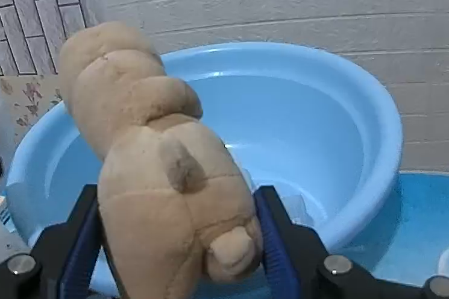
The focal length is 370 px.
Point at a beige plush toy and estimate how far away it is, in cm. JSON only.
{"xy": [172, 191], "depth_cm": 9.4}
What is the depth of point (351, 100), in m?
0.24
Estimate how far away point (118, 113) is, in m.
0.12
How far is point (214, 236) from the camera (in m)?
0.09
